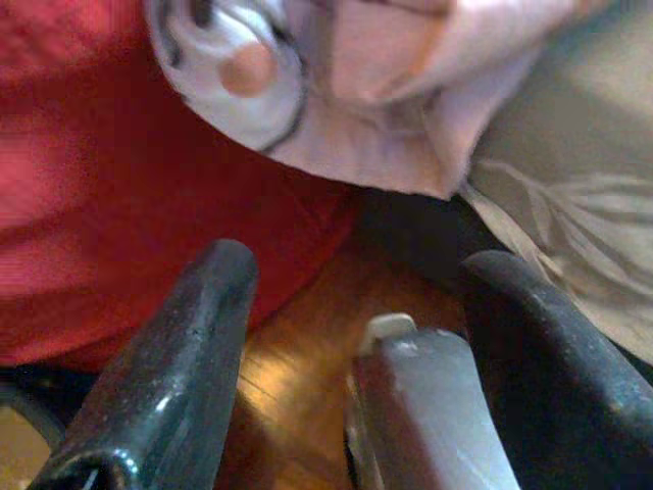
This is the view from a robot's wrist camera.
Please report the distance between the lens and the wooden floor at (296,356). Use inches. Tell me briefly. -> From where the picture was taken, the wooden floor at (296,356) is about 21.6 in away.
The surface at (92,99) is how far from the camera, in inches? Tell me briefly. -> The surface at (92,99) is at a depth of 8.2 in.
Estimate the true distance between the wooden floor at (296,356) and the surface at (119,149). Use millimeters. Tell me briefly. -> Straight-line distance, the wooden floor at (296,356) to the surface at (119,149): 381 mm.
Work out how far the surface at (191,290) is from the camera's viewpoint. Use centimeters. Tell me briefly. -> In camera coordinates, the surface at (191,290) has a depth of 7.4 cm.
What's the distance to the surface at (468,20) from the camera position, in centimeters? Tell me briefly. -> From the lens, the surface at (468,20) is about 15.3 cm away.
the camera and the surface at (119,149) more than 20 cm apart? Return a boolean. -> true
